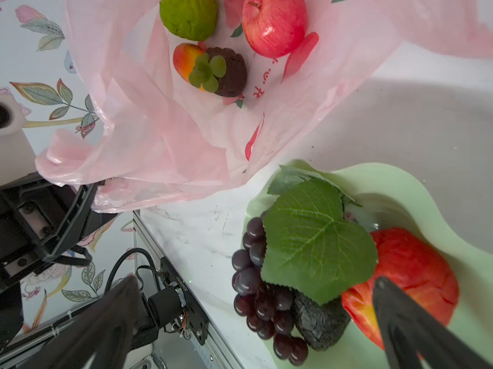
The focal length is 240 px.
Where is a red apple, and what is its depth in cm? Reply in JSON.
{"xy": [275, 11], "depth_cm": 19.6}
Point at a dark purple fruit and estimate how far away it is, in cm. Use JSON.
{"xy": [240, 257], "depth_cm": 20.9}
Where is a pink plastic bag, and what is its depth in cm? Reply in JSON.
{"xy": [185, 144], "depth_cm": 19.9}
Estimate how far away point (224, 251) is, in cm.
39.3
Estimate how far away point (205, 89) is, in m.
0.277
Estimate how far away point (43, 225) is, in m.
0.193
